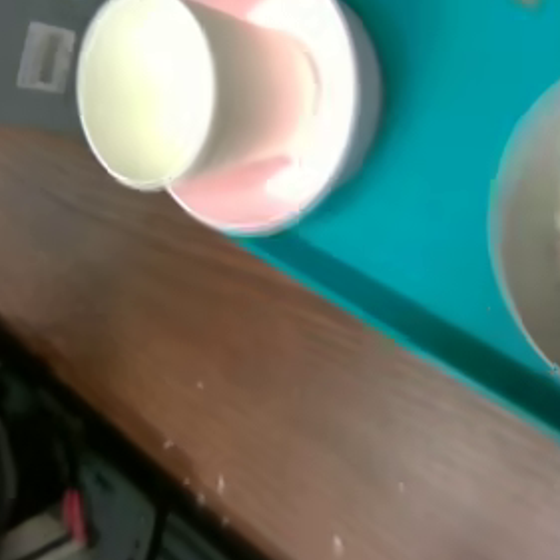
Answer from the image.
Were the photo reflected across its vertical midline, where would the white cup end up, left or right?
right
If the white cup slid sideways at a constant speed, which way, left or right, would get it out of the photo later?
right
